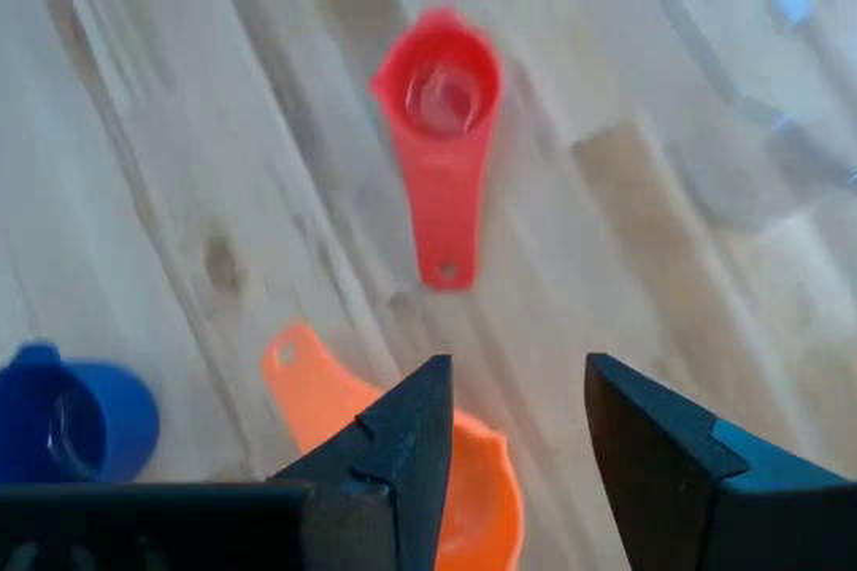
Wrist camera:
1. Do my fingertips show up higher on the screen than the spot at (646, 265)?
no
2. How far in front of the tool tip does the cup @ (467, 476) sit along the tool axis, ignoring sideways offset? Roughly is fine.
8 cm
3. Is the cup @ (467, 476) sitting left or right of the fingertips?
left
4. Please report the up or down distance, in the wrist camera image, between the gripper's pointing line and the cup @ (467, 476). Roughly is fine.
10 cm down
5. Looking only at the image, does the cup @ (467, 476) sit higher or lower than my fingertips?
lower
